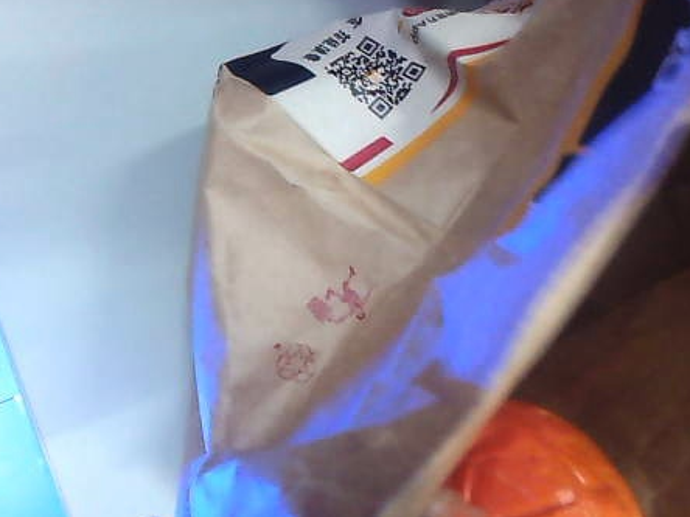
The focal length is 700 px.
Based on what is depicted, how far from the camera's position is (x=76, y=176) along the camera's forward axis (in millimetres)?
291

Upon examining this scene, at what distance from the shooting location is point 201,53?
1.051 feet

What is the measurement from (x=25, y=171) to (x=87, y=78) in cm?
4.7

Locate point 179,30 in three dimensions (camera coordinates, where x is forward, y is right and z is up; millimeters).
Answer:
(315, -73, 101)

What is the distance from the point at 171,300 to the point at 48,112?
0.300 ft

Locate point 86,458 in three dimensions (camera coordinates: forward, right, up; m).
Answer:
(0.291, -0.105, -0.081)

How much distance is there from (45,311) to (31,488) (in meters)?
0.778

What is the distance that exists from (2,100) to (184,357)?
0.128 m

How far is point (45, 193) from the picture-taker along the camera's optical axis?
11.19 inches

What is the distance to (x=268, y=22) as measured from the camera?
338 mm

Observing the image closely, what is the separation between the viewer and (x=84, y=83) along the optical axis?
0.962ft

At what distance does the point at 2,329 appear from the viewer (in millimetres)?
273

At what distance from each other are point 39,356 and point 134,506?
0.248ft

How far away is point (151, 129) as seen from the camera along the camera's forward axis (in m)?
0.308

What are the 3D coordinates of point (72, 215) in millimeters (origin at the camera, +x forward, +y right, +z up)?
(290, -111, 18)

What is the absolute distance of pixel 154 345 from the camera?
0.307m

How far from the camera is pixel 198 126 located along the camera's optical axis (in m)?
0.319

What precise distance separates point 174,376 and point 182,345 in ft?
0.045
